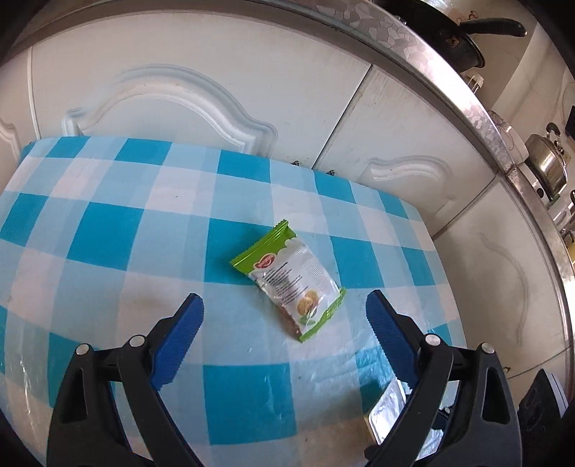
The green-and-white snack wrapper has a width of 1.7 inches.
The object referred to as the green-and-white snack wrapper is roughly 3.0 inches long.
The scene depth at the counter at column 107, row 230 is 5.1 inches.
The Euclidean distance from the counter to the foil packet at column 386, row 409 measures 10.5 inches.
